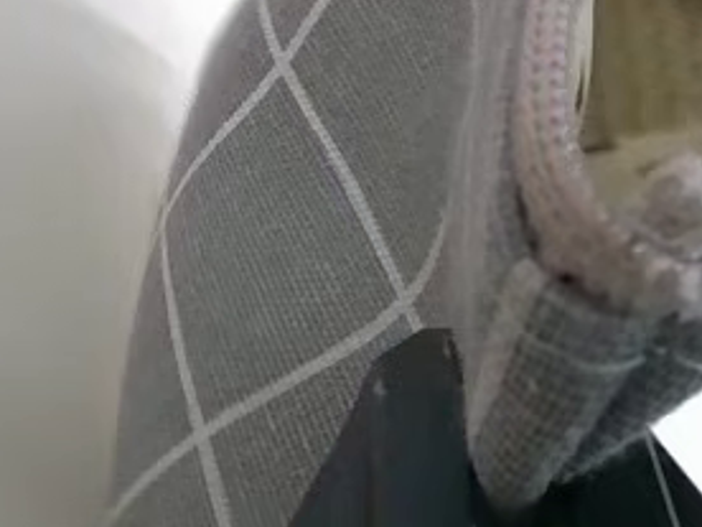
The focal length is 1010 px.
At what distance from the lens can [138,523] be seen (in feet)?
0.429

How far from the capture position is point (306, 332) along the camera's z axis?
0.120 metres

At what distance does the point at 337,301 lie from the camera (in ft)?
0.387

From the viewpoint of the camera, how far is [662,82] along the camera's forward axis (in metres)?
0.083

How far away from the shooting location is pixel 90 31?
0.883ft

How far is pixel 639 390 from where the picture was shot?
6.2 centimetres

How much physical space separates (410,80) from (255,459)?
50mm

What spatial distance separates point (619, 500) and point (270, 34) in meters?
0.103

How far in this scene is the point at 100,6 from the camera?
11.03 inches

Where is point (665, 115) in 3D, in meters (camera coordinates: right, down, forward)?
(0.025, -0.012, 0.079)

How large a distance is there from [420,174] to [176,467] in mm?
48

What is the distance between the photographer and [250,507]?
11.5 cm

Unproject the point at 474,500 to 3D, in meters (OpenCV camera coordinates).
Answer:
(0.008, 0.015, 0.064)

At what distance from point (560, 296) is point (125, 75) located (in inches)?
8.96

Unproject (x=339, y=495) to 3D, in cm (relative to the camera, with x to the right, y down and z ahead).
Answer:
(-0.1, 1.5, 6.4)

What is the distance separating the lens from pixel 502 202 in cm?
6.2
